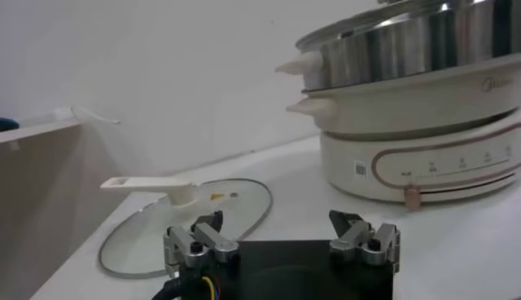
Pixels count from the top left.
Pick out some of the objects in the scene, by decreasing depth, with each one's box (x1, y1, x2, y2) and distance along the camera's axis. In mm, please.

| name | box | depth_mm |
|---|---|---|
| white shelf | [0, 108, 81, 143] | 685 |
| dark blue object | [0, 117, 20, 132] | 525 |
| glass pot lid | [98, 179, 273, 279] | 401 |
| white electric cooker | [277, 0, 521, 210] | 278 |

